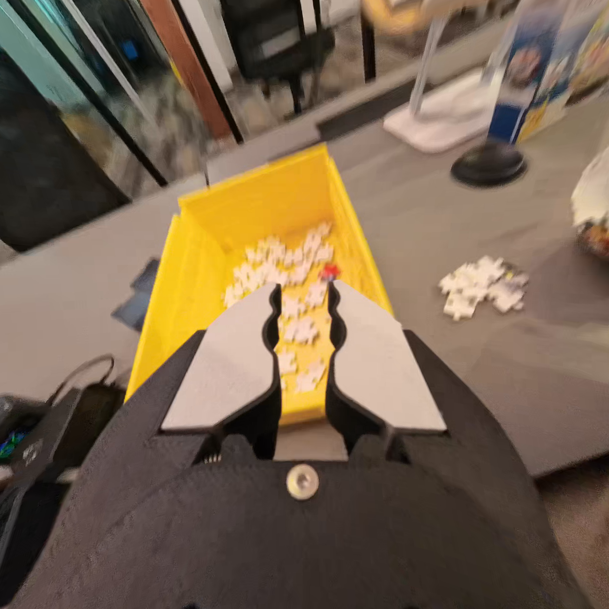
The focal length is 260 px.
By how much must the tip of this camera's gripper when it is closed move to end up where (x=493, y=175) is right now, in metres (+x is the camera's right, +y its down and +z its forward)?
(0.248, -0.160, 0.194)

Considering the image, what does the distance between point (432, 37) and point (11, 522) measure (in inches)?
27.70

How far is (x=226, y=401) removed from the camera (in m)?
0.068

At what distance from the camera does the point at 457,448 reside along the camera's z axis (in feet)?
0.190

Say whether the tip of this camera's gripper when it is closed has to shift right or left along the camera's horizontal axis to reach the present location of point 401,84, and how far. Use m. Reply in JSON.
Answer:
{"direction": "right", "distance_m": 0.217}

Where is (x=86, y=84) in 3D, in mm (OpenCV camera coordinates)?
(-1033, -1041, 1209)

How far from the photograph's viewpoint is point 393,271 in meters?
0.319

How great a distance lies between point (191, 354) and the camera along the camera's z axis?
0.270 feet

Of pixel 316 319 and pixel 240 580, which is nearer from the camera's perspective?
pixel 240 580

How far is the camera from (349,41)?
2992 mm

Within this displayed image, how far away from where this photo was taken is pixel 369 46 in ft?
5.495

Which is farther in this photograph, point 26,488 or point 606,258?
point 606,258

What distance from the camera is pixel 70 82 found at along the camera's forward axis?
4.404 meters

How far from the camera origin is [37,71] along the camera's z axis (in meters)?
3.992

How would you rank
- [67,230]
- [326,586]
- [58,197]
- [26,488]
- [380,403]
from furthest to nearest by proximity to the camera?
[67,230] > [58,197] > [26,488] > [380,403] > [326,586]

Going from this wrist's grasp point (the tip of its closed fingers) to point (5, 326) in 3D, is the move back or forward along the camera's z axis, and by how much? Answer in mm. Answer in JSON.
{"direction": "forward", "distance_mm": 379}

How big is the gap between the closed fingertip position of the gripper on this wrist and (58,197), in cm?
110.1

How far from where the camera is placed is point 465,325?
260mm

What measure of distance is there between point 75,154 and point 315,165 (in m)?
0.870

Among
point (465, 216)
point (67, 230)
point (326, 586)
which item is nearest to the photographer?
point (326, 586)

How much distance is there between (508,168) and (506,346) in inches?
9.86

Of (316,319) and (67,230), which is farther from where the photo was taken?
(67,230)

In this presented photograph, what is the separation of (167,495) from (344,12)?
202.70 inches

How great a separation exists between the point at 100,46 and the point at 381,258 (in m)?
4.241

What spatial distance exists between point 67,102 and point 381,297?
6.875 m

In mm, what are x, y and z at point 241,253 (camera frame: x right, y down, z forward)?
(-101, -82, 414)

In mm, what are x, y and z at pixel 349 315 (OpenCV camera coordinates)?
(18, 4, 100)
